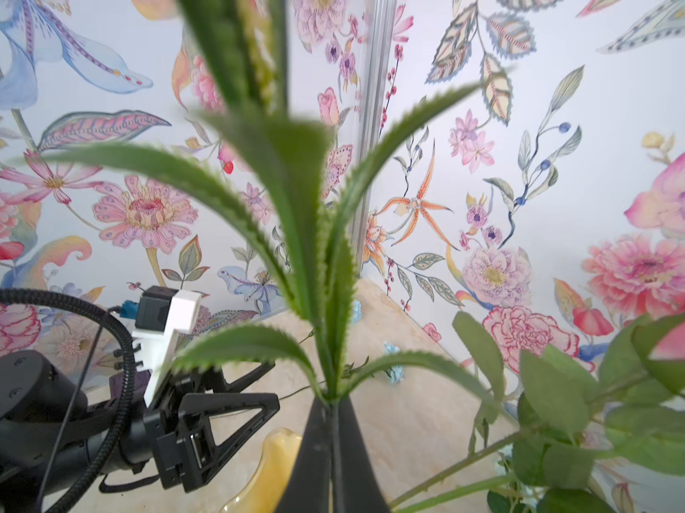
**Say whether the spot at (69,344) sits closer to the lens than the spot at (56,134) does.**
no

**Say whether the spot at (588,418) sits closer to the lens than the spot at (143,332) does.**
yes

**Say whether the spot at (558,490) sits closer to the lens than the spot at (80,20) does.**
yes

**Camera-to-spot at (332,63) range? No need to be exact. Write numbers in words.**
twenty-two inches

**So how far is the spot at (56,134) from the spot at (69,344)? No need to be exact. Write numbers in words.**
fourteen inches

